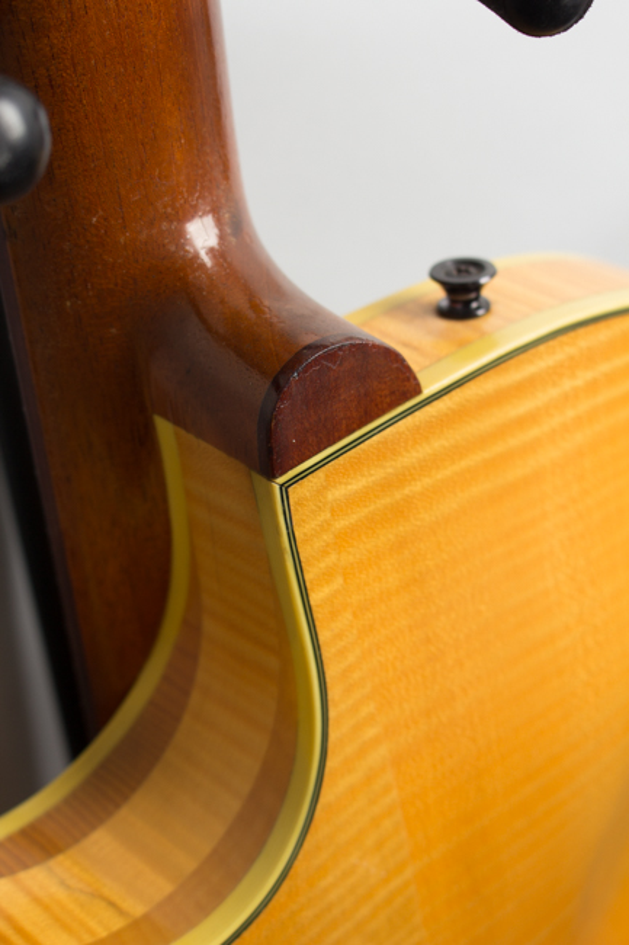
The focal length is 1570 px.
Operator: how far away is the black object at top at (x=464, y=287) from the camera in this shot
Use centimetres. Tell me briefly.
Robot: The z-distance from the camera to the black object at top at (x=464, y=287) is 34.6 centimetres.
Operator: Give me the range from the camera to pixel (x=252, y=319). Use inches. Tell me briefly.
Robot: Measured from the camera, pixel (x=252, y=319) is 11.9 inches away.
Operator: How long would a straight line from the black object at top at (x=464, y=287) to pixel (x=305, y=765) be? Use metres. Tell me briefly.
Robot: The 3D distance between the black object at top at (x=464, y=287) and pixel (x=305, y=765) comes to 0.110 metres.
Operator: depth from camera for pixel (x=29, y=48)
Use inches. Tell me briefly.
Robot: Pixel (x=29, y=48) sits 11.0 inches from the camera.
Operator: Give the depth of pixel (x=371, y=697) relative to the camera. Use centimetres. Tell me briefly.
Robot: Relative to the camera, pixel (x=371, y=697) sits at a depth of 32.7 centimetres.
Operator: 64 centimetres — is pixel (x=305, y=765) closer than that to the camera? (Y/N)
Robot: Y
